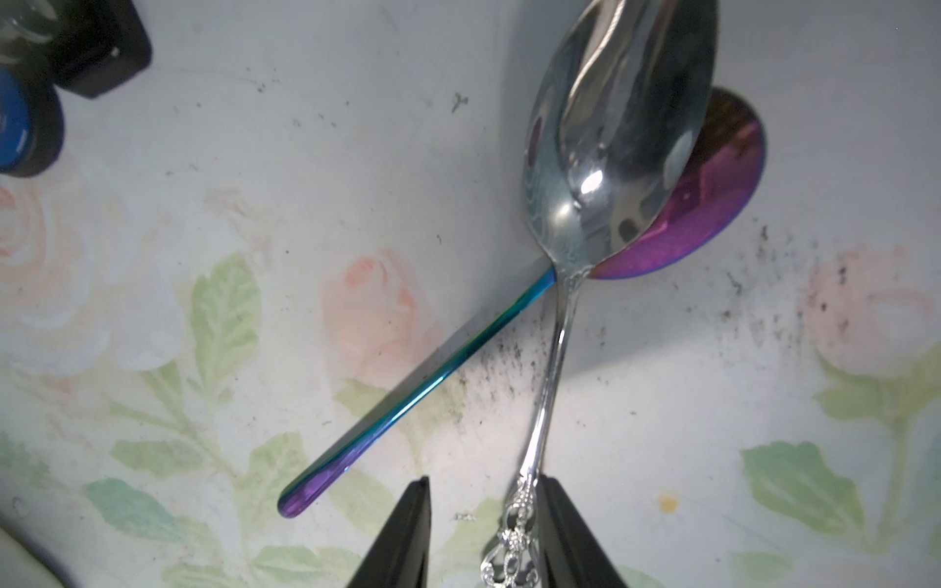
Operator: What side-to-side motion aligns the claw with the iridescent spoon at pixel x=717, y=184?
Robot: right by 62 mm
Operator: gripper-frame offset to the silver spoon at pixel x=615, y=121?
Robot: right by 32 mm; up by 88 mm; forward by 23 mm
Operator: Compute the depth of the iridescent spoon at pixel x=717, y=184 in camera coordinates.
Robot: approximately 84 mm
